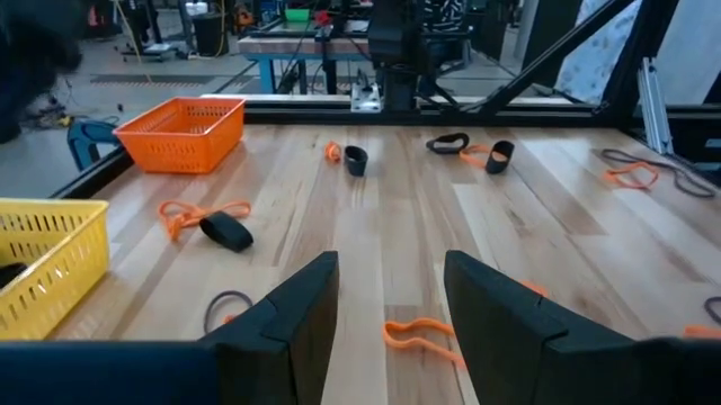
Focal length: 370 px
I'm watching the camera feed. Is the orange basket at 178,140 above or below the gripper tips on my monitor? above
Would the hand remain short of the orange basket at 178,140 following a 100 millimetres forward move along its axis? yes
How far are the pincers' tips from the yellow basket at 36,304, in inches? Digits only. 9.8
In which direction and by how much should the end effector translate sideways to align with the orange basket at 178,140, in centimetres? 22.6 left
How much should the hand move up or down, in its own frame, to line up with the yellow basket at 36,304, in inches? 3.2 down
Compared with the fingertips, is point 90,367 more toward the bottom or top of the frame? bottom
